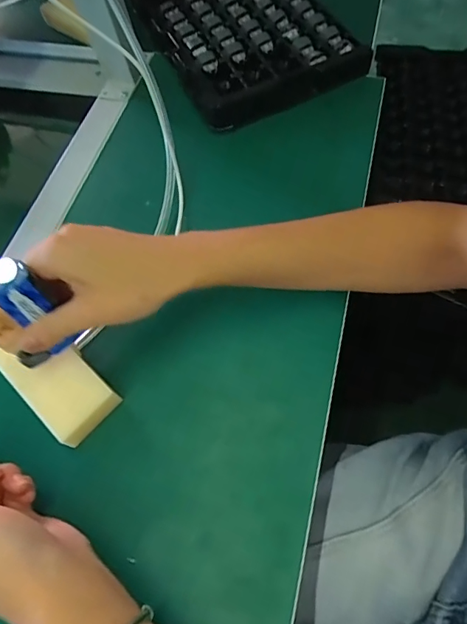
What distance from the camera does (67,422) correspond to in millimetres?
360

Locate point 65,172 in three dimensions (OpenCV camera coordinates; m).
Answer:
(-0.190, -0.159, 0.517)

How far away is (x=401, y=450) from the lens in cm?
46.6

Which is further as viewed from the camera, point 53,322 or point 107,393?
point 107,393

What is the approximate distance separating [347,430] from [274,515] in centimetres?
73.4

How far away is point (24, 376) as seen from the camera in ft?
1.211

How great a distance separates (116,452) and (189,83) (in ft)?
1.322

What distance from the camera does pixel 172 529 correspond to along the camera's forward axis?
34.1 cm

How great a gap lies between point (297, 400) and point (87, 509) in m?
0.173

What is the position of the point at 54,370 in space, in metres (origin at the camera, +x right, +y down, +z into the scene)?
(-0.139, 0.044, 0.370)

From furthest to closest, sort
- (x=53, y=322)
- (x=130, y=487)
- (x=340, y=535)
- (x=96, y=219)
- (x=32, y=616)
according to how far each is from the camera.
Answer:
(x=96, y=219) → (x=340, y=535) → (x=130, y=487) → (x=53, y=322) → (x=32, y=616)

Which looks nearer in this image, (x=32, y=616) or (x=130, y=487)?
(x=32, y=616)

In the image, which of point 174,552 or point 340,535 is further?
point 340,535

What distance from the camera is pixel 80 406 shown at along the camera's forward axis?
0.364m

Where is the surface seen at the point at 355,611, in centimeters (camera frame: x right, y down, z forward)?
(10.4, 25.3, 40.7)

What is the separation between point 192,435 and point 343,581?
0.617ft

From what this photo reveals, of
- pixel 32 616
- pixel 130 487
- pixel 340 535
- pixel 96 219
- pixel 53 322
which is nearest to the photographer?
pixel 32 616

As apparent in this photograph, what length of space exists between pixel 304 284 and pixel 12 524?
254 mm

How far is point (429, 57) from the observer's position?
60.0 centimetres

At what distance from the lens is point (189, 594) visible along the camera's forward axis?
31.9 cm

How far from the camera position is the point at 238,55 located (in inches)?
20.58

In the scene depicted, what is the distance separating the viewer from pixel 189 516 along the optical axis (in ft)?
1.130

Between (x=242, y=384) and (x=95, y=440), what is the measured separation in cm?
12.3
